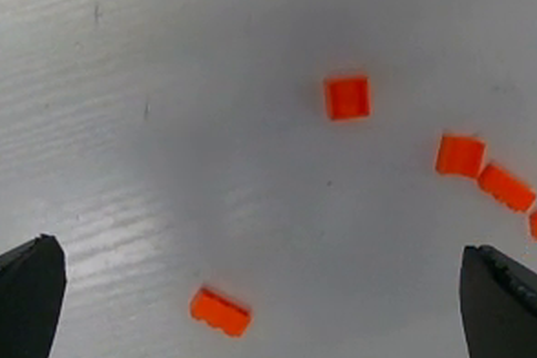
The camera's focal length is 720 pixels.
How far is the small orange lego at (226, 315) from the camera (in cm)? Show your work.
Physical size ~ 2.6 cm
Opposite edges: (192, 298), (248, 326)
Size in pixels = sqrt((248 - 192)**2 + (326 - 298)**2) = 63 px
Distance = focal length * physical size / size in pixels = 720 * 2.6 / 63 = 29.7 cm
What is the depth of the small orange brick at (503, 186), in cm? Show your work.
Physical size ~ 2.5 cm
Opposite edges: (483, 173), (530, 204)
Size in pixels = sqrt((530 - 483)**2 + (204 - 173)**2) = 56 px
Distance = focal length * physical size / size in pixels = 720 * 2.5 / 56 = 32.1 cm
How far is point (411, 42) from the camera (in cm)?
28.7
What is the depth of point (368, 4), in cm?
28.1
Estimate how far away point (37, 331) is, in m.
0.136
